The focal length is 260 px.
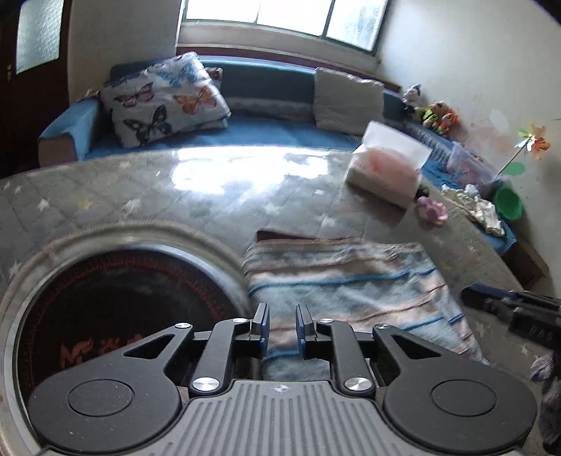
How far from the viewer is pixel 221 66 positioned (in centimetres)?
129.6

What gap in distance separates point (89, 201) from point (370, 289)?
1.154ft

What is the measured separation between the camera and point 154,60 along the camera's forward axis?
1189 millimetres

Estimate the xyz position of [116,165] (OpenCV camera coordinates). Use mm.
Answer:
(-263, -128, 336)

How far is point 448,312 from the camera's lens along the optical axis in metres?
0.22

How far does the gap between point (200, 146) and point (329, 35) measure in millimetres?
2038

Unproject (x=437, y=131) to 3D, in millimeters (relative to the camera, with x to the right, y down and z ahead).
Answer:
(1244, -929, 1672)

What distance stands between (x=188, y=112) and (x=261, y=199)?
3.567 feet

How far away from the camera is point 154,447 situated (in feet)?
0.12

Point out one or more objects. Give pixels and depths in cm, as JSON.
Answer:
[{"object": "round black cooktop", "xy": [105, 315], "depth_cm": 18.3}, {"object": "quilted grey table cover", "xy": [175, 196], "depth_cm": 30.8}, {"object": "blue sofa", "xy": [266, 122], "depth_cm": 149.5}]

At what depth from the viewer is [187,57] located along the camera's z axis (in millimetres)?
1109

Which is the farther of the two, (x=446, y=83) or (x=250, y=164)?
(x=446, y=83)

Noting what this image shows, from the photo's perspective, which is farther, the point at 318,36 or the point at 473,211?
the point at 318,36

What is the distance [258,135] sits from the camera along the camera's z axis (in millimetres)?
1314

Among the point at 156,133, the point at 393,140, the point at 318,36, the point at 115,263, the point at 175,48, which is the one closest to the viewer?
the point at 115,263

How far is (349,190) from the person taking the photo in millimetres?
403

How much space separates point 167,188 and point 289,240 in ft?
0.61

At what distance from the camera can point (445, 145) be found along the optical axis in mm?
1537
